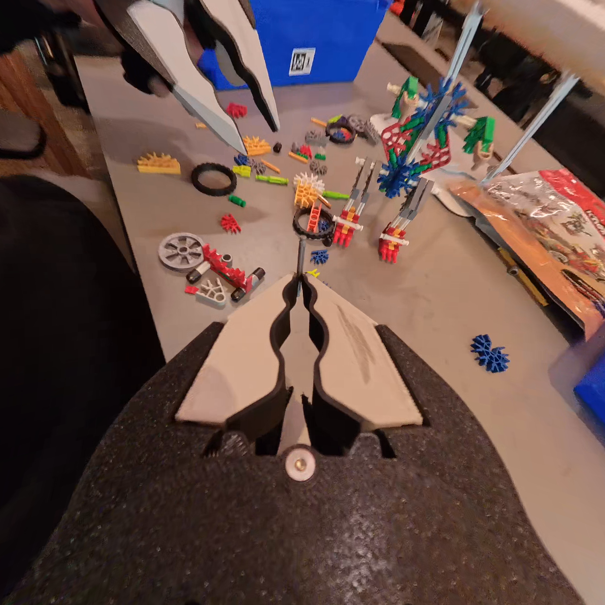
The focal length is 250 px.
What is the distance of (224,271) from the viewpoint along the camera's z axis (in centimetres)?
21.3

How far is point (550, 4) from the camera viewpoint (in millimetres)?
230

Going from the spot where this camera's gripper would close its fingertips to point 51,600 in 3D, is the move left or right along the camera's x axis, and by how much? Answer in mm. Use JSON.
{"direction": "left", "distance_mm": 37}

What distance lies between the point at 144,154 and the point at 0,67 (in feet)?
1.844

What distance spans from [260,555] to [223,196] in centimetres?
28.2

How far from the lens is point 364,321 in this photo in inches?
3.85

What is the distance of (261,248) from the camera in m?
0.247

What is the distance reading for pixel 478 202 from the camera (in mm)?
341

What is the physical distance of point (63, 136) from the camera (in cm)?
67.2

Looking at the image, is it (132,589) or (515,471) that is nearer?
(132,589)

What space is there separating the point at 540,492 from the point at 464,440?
0.235 metres

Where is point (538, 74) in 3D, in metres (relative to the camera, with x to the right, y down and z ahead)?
(1.308, -1.261, 1.406)

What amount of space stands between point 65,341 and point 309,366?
16.4 cm

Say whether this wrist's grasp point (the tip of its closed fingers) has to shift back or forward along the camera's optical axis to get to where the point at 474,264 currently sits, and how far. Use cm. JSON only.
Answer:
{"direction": "forward", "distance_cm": 15.1}

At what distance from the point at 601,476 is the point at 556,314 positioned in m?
0.160

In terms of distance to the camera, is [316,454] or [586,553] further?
[586,553]

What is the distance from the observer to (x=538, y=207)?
385 mm

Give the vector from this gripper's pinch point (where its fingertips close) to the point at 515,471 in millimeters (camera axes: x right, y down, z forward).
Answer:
(169, 150, 50)

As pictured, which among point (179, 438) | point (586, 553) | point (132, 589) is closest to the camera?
point (132, 589)

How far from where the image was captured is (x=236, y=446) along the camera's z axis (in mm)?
57

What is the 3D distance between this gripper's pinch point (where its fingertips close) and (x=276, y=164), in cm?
21.8

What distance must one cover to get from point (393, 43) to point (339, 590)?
86.1cm

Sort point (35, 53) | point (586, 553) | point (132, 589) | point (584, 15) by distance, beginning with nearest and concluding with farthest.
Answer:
point (132, 589) < point (586, 553) < point (584, 15) < point (35, 53)

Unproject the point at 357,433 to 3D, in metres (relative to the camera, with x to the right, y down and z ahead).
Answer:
(0.015, 0.035, 0.067)

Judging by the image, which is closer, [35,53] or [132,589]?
[132,589]

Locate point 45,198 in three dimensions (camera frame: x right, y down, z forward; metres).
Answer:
(-0.222, -0.090, 0.220)

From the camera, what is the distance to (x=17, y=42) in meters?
0.218
